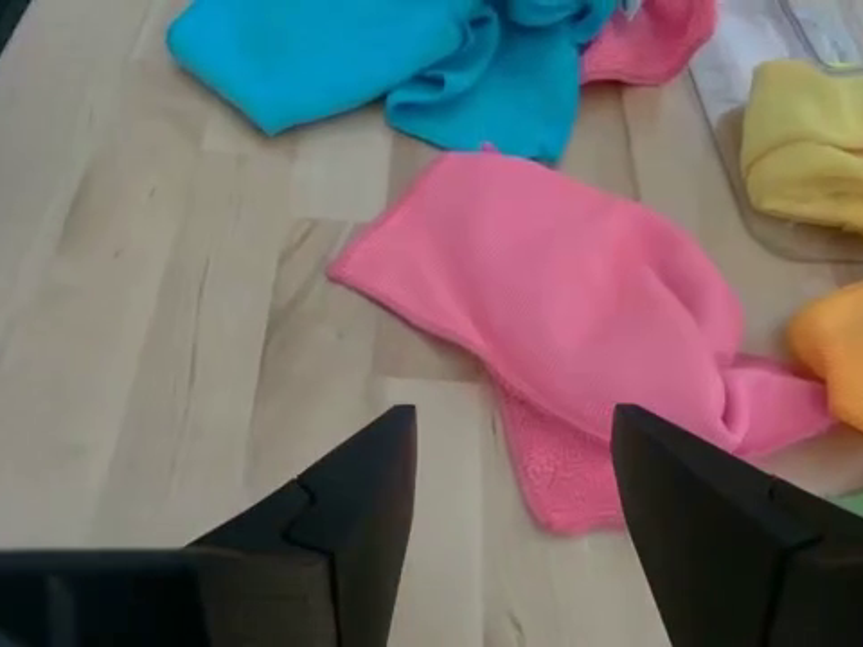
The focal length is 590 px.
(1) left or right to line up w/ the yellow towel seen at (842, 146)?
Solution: Right, judging by the image.
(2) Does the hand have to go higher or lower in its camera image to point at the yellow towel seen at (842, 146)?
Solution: The gripper should go up.
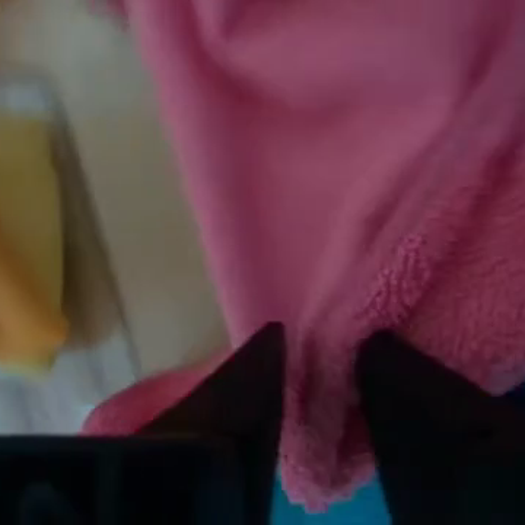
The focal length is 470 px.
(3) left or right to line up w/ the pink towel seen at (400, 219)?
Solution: Right, judging by the image.
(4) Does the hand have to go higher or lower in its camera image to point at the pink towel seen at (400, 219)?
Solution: The gripper should go up.
